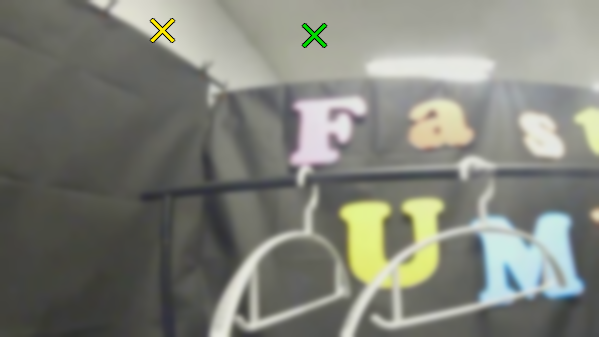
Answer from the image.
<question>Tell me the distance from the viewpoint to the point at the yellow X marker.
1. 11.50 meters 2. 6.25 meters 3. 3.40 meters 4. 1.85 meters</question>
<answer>4.</answer>
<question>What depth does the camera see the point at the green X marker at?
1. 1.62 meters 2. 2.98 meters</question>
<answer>2.</answer>
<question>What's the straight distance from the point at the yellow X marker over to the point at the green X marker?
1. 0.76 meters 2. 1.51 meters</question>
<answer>2.</answer>
